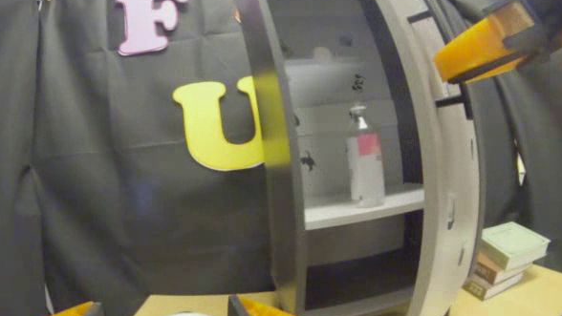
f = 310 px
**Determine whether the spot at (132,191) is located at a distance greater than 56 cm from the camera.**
No

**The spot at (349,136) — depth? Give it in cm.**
Around 18.0 cm

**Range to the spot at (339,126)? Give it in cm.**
Around 25.9 cm

